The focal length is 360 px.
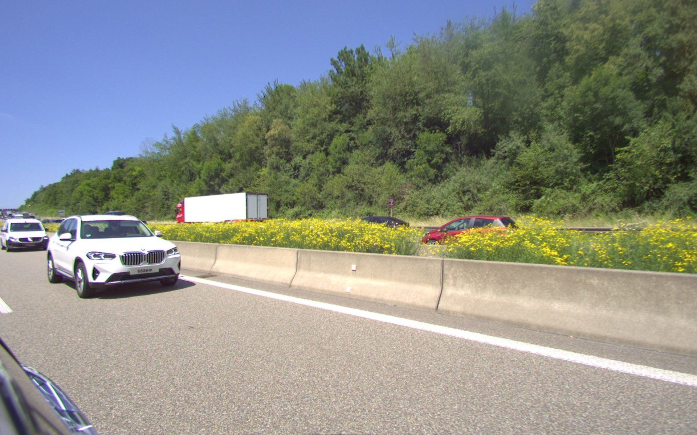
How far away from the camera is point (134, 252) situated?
8592mm

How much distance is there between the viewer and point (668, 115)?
82.2 ft

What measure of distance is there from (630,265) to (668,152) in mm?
27791

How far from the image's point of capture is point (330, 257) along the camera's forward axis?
7.35 m

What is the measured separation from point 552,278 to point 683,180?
28885 millimetres

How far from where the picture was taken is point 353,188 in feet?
155

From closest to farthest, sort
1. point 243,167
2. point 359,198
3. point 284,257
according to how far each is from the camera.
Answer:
1. point 284,257
2. point 359,198
3. point 243,167

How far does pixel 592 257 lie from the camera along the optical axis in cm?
536

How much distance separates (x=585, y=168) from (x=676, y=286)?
3159 centimetres

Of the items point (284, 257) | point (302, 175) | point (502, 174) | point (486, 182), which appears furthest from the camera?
point (302, 175)

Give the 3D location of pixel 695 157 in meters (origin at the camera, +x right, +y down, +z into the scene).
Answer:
(23.92, -3.87, 24.58)

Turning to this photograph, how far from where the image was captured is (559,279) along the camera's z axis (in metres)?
4.63

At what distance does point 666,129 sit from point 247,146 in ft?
185

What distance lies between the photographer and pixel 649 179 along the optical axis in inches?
1014

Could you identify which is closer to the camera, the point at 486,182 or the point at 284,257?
the point at 284,257

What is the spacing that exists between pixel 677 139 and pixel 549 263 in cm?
2892

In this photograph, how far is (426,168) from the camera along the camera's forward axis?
38.8m

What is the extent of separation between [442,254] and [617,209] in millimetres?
28557

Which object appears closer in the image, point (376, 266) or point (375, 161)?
point (376, 266)

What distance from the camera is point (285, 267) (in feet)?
27.1

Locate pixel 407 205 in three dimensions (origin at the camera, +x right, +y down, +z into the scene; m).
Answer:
(6.75, -1.13, 37.86)

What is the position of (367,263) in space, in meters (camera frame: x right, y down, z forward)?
(0.46, 0.86, 6.75)

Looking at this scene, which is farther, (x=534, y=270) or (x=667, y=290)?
(x=534, y=270)
